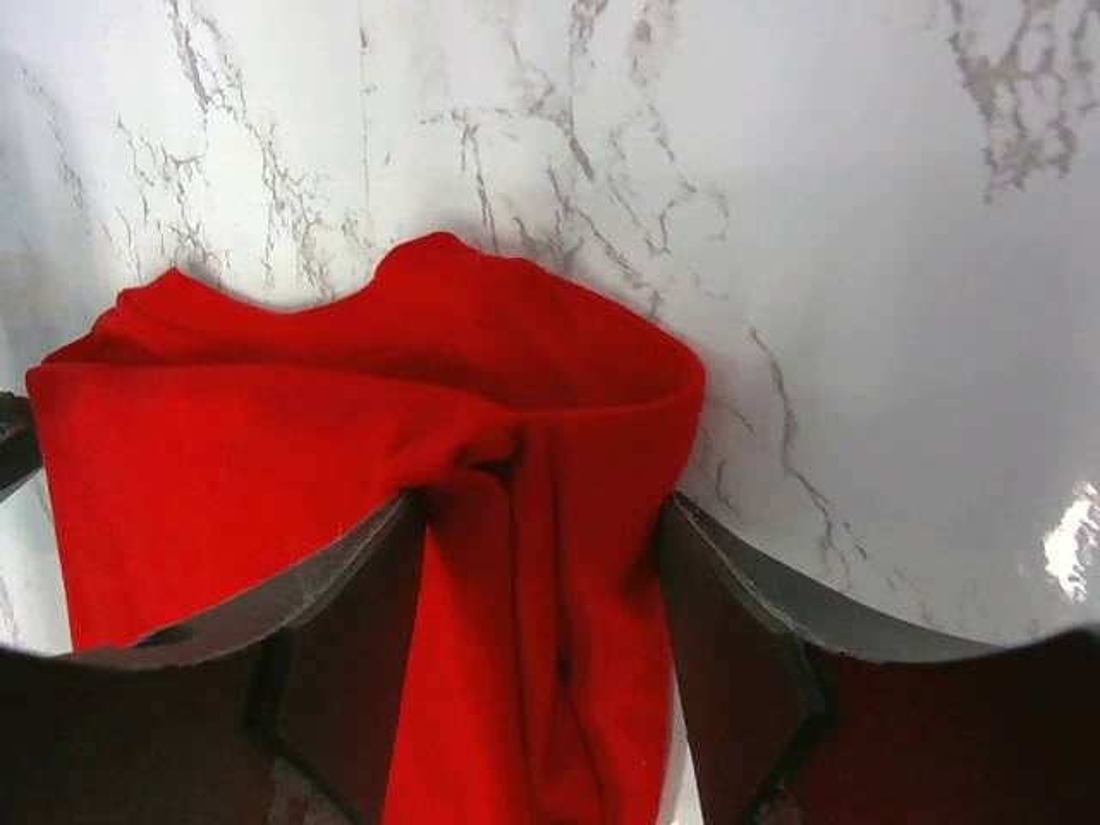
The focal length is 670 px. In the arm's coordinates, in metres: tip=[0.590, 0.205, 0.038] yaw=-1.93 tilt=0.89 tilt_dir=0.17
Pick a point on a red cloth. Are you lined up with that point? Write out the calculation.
Red cloth: pixel (219, 433)
Spot straight below the gripper: (538, 507)
Gap right in the picture ~ -0.108 m
Gap up in the picture ~ 0.009 m
Picture right, in the arm's axes = (cos(yaw), sin(yaw)) = (cos(-1.93), sin(-1.93)) = (-0.352, -0.936)
Picture up, in the arm's axes = (-sin(yaw), cos(yaw)) = (0.936, -0.352)
Move = gap right * picture right + gap up * picture up = -0.108 * (-0.352, -0.936) + 0.009 * (0.936, -0.352) = (0.046, 0.098) m
New position = tip + move = (0.590, 0.205) + (0.046, 0.098) = (0.636, 0.303) m
Length of the move = sqrt(0.046**2 + 0.098**2) = 0.108 m
Lined up (within 0.02 m)? 0.108 >= 0.02, so no
